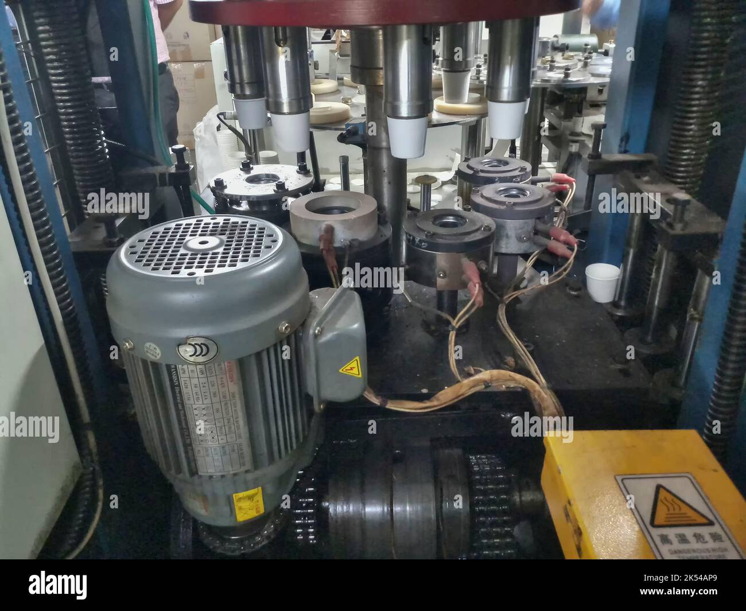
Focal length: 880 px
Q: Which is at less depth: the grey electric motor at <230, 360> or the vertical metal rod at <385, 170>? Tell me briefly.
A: Going with the grey electric motor.
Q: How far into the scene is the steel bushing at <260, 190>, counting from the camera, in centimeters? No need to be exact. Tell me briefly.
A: Estimated at 118 centimetres.
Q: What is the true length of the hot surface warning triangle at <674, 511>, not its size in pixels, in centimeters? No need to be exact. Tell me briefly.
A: 6 centimetres, roughly.
